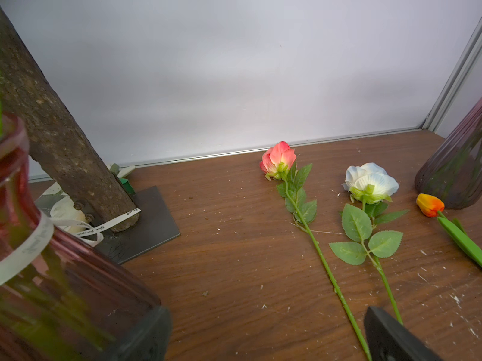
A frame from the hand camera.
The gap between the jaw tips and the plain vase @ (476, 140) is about 17.0 inches.
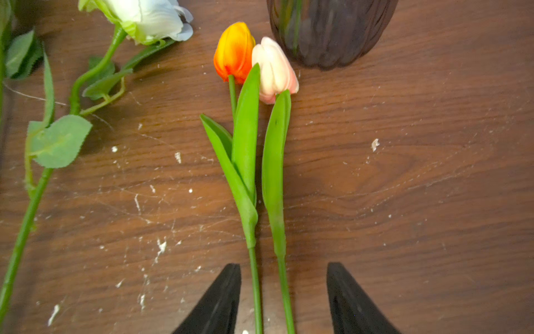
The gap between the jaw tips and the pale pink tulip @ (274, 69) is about 5.3 inches.
